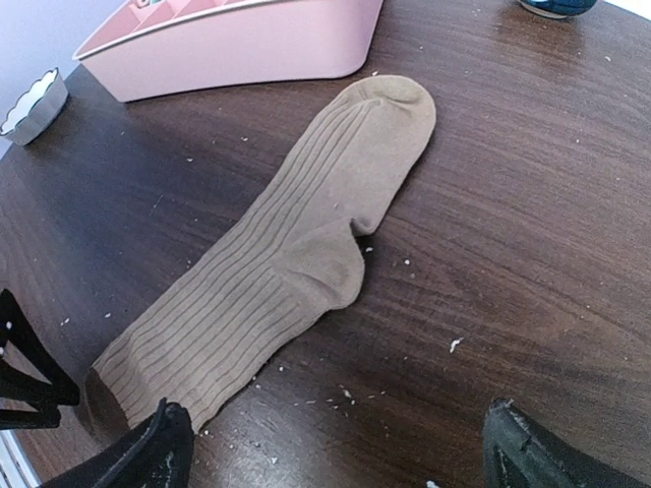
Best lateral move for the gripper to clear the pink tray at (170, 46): right.
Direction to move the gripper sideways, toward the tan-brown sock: left.
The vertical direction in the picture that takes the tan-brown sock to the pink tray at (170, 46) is up.
